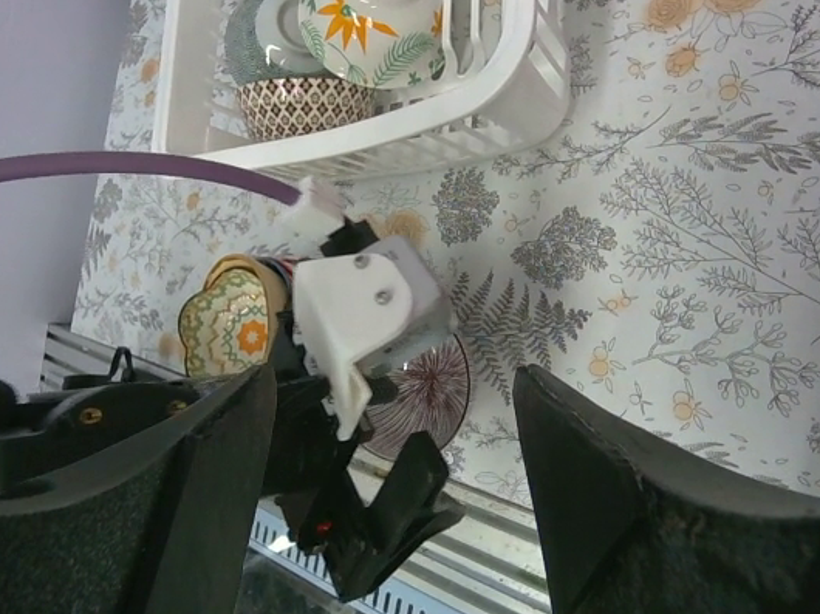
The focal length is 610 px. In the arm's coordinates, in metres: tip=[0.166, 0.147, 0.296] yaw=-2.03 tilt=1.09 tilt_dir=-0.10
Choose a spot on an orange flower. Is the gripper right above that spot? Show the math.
Orange flower: pixel (341, 14)
Where the gripper would land: (656, 361)
Error right in the image ≈ -0.173 m
Error up in the image ≈ 0.244 m
Image right, in the arm's axes = (cos(yaw), sin(yaw)) = (cos(-2.03), sin(-2.03)) = (-0.443, -0.896)
Image up, in the arm's axes = (-sin(yaw), cos(yaw)) = (0.896, -0.443)
Move = error right * image right + error up * image up = -0.173 * (-0.443, -0.896) + 0.244 * (0.896, -0.443) = (0.295, 0.047) m
New position = tip + move = (0.166, 0.147) + (0.295, 0.047) = (0.461, 0.194) m
Length of the move = sqrt(0.295^2 + 0.047^2) = 0.299 m
Lined up (within 0.02 m)? 0.299 >= 0.02, so no
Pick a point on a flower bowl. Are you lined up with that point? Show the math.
Flower bowl: pixel (372, 5)
Where the gripper would land: (656, 361)
Error right in the image ≈ -0.151 m
Error up in the image ≈ 0.246 m
Image right, in the arm's axes = (cos(yaw), sin(yaw)) = (cos(-2.03), sin(-2.03)) = (-0.443, -0.896)
Image up, in the arm's axes = (-sin(yaw), cos(yaw)) = (0.896, -0.443)
Move = error right * image right + error up * image up = -0.151 * (-0.443, -0.896) + 0.246 * (0.896, -0.443) = (0.287, 0.026) m
New position = tip + move = (0.166, 0.147) + (0.287, 0.026) = (0.453, 0.173) m
Length of the move = sqrt(0.287^2 + 0.026^2) = 0.288 m
Lined up (within 0.02 m)? 0.288 >= 0.02, so no
